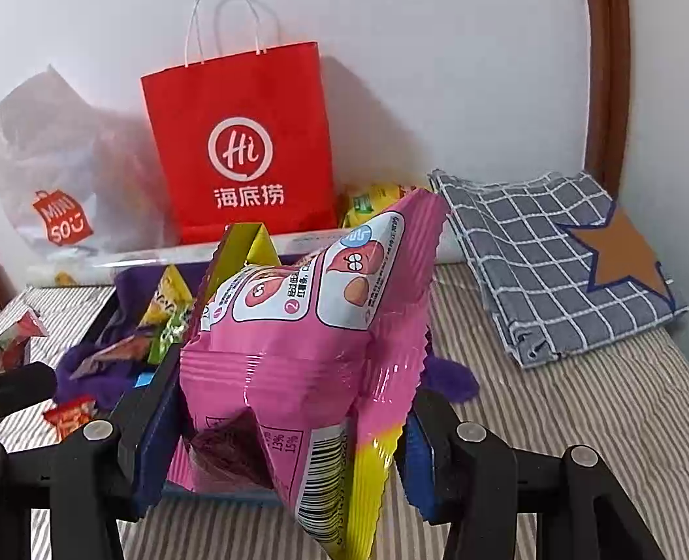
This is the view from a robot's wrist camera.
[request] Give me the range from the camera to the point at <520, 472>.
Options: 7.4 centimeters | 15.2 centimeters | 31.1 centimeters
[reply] 7.4 centimeters
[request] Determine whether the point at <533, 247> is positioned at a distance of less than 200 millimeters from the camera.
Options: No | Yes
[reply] No
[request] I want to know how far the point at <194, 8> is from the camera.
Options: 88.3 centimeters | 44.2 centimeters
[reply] 44.2 centimeters
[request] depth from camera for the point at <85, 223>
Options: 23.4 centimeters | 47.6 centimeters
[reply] 47.6 centimeters
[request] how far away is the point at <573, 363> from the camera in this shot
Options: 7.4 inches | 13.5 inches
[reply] 13.5 inches
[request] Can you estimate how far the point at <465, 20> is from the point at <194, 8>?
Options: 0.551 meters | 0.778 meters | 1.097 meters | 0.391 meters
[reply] 0.391 meters
